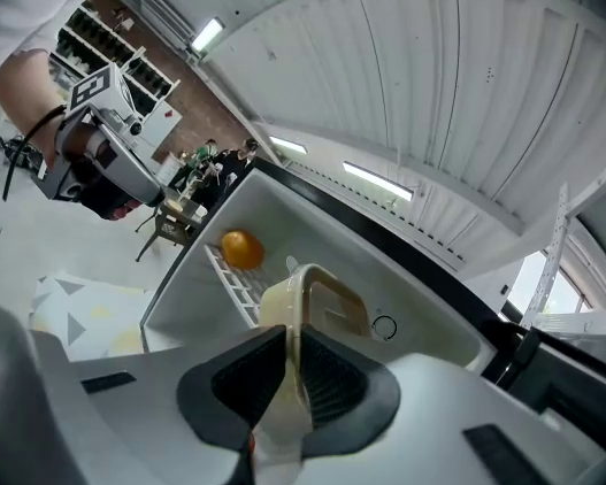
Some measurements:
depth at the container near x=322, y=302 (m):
0.14
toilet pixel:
not found
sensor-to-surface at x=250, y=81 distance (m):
2.55
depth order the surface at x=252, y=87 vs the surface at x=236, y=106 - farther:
surface at x=236, y=106
